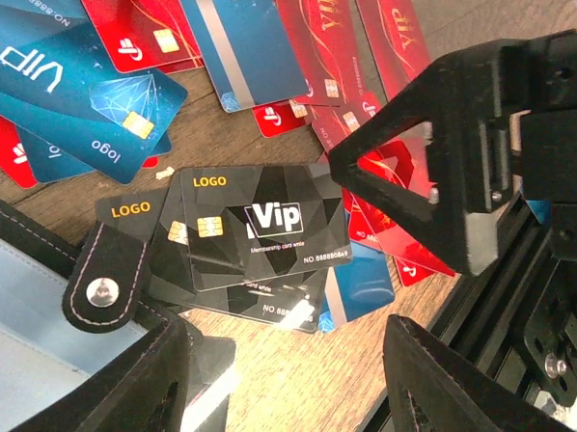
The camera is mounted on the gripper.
To point right at the blue VIP card at x=43, y=72, the image-frame shift for the gripper is up.
Aiming the tool tip at the red VIP credit card at x=133, y=8 without moving forward requires 0.069 m to the left and 0.081 m up.
Laterally, the black VIP card at x=260, y=222 lies away from the gripper tips by 0.012 m to the left.
The red VIP credit card at x=133, y=8 lies ahead of the gripper tips, along the gripper axis, by 0.118 m.
